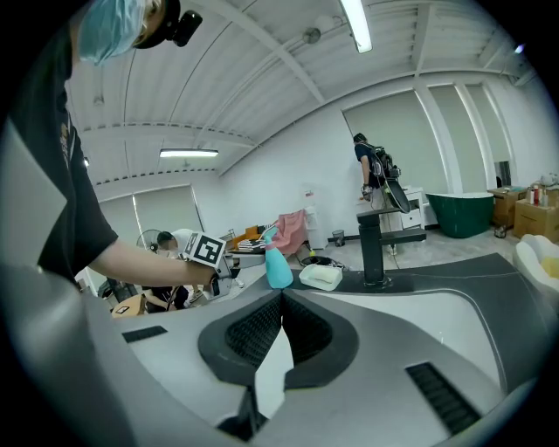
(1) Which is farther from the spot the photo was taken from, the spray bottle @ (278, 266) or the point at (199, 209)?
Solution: the point at (199, 209)
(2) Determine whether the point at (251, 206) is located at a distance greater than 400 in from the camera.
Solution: no
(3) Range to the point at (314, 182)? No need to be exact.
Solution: 263 cm
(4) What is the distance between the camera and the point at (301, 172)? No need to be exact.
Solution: 272 cm
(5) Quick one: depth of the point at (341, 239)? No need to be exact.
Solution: 239 cm
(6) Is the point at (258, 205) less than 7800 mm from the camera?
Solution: yes
